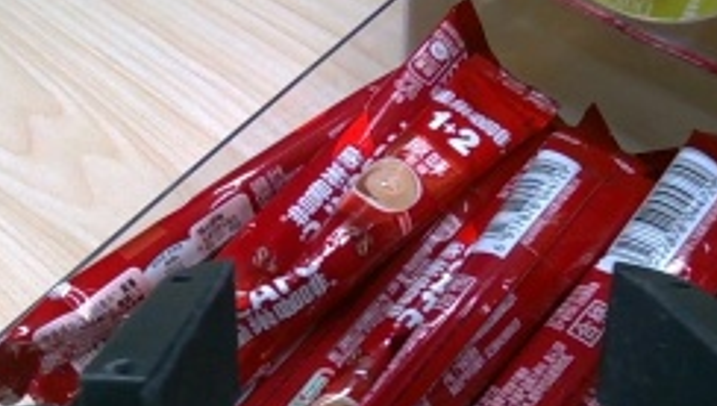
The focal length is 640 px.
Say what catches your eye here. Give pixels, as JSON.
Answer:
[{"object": "clear tray", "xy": [177, 189]}]

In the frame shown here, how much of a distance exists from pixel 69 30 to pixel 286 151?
0.642ft

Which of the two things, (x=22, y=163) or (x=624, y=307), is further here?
(x=22, y=163)

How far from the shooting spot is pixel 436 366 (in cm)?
11.1

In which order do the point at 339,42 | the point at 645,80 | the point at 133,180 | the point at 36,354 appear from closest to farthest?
1. the point at 36,354
2. the point at 645,80
3. the point at 133,180
4. the point at 339,42

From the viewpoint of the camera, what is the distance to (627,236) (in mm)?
129

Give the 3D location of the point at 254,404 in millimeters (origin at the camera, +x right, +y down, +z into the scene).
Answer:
(-21, 42, 128)

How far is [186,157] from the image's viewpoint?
247 mm

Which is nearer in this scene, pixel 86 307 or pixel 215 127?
pixel 86 307

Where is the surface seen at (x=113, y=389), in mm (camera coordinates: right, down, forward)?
(-25, 19, 64)

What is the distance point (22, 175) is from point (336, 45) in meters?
0.139

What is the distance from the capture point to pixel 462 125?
0.497 ft

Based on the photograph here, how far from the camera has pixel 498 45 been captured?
176 millimetres

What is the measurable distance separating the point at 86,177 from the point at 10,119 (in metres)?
0.052

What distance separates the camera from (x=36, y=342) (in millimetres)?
122

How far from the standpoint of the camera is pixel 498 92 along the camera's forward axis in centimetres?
16.3

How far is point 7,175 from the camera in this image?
0.243m

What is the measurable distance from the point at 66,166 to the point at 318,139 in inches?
5.27
